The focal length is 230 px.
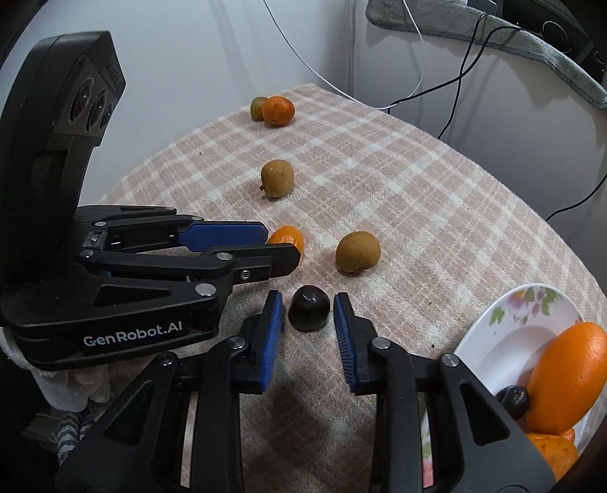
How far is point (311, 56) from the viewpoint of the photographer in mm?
320

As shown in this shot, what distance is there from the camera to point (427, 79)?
0.290m

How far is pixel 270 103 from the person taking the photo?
0.235m

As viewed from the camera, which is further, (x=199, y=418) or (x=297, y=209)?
(x=297, y=209)

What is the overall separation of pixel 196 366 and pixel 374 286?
0.110 meters

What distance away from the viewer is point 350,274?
0.145m

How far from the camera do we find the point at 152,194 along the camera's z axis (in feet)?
0.671

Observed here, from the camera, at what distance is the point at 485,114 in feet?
0.810

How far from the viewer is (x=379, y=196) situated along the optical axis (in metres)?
0.180

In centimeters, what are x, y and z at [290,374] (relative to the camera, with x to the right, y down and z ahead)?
(-0.8, 7.3, 11.1)

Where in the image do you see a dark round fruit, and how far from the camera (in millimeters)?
(309, 309), 115 millimeters

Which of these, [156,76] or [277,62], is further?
[277,62]

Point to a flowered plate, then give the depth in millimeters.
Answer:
[493, 326], 89 millimeters

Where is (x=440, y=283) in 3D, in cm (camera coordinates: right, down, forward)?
(9.0, 2.9, 13.5)

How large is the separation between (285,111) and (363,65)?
0.278m

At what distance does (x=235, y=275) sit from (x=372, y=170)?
15.4 cm

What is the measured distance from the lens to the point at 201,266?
0.270 ft

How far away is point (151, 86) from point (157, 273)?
0.273 m

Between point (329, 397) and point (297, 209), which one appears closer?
point (329, 397)
